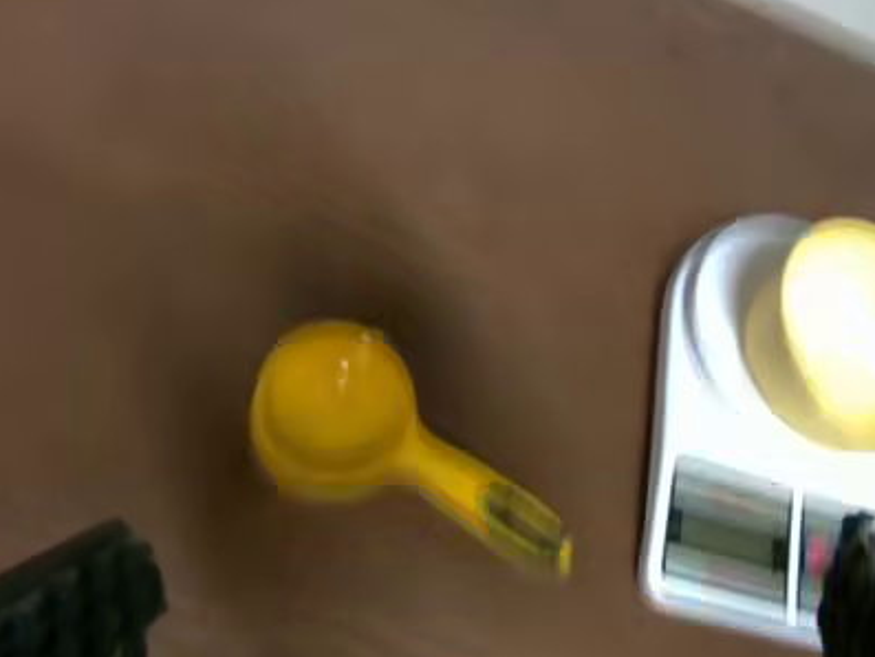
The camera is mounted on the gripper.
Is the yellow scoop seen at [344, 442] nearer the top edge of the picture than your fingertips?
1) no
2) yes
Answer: 2
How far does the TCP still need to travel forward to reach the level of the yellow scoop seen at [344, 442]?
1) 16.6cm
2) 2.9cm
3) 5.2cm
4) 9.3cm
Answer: 1
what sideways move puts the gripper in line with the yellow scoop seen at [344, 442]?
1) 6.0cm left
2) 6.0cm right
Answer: 1
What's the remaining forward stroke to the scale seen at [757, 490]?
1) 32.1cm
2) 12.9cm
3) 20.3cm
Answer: 3
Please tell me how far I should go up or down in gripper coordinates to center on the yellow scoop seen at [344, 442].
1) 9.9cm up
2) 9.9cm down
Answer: 2
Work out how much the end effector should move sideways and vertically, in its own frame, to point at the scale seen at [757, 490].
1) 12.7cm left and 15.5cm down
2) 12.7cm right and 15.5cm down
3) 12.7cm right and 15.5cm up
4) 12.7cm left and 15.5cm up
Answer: 2
